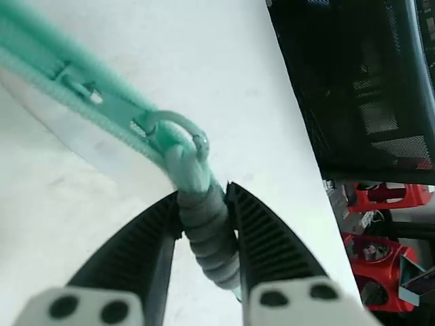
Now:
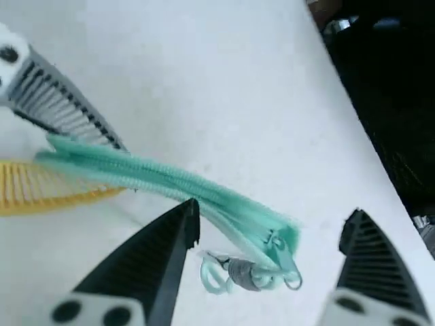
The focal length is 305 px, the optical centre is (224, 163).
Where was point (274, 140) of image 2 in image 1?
[218, 121]
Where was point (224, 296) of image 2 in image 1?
hidden
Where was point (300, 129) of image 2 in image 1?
[243, 115]
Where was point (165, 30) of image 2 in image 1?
out of view
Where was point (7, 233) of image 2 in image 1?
out of view
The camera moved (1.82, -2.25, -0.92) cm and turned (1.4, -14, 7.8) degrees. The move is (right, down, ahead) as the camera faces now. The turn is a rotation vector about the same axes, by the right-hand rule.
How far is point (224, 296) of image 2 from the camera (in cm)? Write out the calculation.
Match in image 1: hidden, so can't triangulate
Estimated depth: about 34.8 cm
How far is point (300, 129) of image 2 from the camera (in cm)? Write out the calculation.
Match in image 1: (243, 115)
Lens distortion: small
Corrected for the turn = (243, 115) rotated by (-1.4, 14, -7.8) degrees = (313, 113)
Disparity in y = 113 - 129 = -16 px
Pixels from centre = 113 - 163 = -50 px
Depth = (focal length * move down - pixels from centre * move ahead) / disparity = (305 * (-2.25) - (-50) * (-0.92)) / (-16) = (-686.25 - 46) / (-16) = -732.25 / (-16) = 45.8 cm
